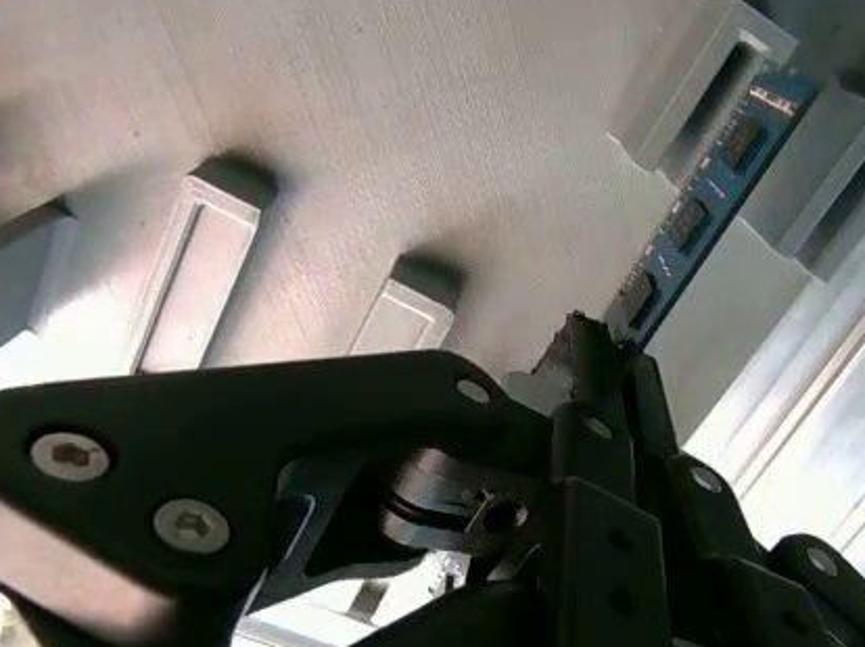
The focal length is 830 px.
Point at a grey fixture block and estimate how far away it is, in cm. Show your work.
Location: (673, 78)
Edge pixels: (613, 137), (757, 13)
Size in pixels = √((757 − 613)² + (137 − 13)²) = 190 px
Physical size ≈ 4.0 cm
Depth = focal length × physical size ÷ size in pixels = 830 × 4.0 ÷ 190 = 17.5 cm
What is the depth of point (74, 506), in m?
0.071
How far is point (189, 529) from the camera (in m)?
0.075
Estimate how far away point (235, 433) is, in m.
0.088
